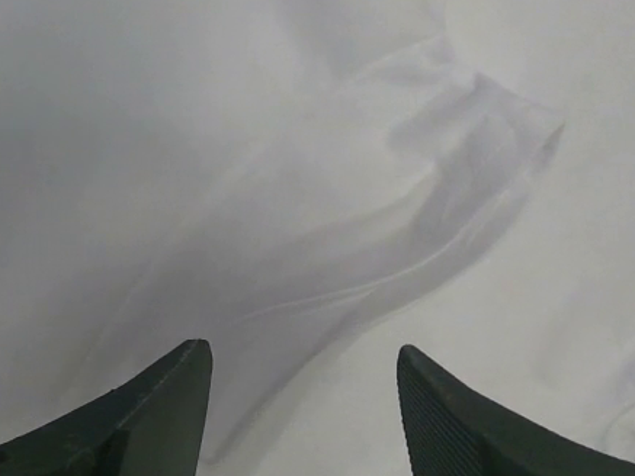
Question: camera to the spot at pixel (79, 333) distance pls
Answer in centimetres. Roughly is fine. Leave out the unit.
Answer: 17

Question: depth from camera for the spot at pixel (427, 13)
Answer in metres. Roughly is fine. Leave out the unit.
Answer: 0.17

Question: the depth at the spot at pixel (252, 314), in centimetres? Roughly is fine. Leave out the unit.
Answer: 19

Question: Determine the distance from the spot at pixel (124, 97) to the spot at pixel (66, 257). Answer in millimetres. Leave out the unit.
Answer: 49

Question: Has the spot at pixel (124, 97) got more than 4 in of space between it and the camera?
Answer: Yes.

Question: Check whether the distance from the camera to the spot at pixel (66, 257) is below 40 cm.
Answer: Yes.

